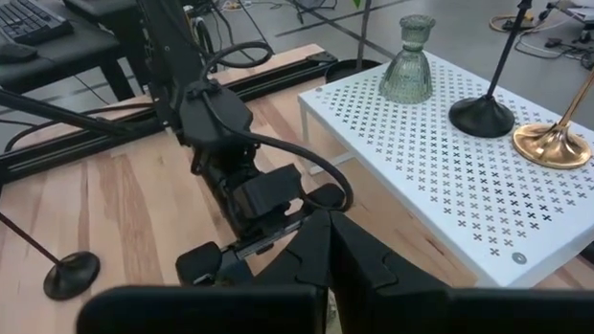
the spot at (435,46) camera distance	274 centimeters
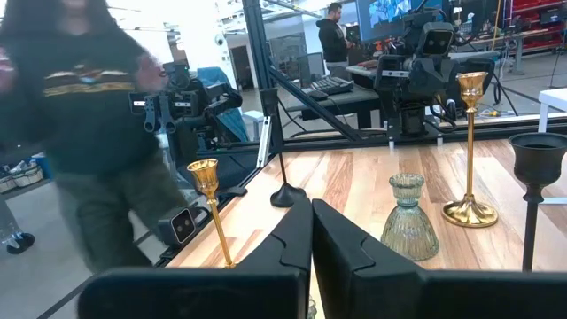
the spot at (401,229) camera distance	35 centimeters
